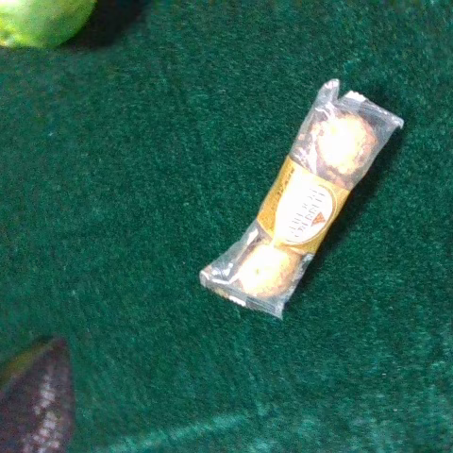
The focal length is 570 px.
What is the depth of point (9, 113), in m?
0.361
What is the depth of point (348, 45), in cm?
31.9
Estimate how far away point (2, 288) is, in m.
0.379
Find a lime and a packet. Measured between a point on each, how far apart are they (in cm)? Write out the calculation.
Lime: pixel (19, 23), depth ≈ 30.2 cm
Packet: pixel (343, 132), depth ≈ 29.3 cm
Offset across the image ≈ 17.8 cm
Depth offset = 30.2 - 29.3 = 0.9 cm
Straight-line distance = √(offset across the image² + depth offset²) = √(17.8² + 0.9²) = 17.8 cm
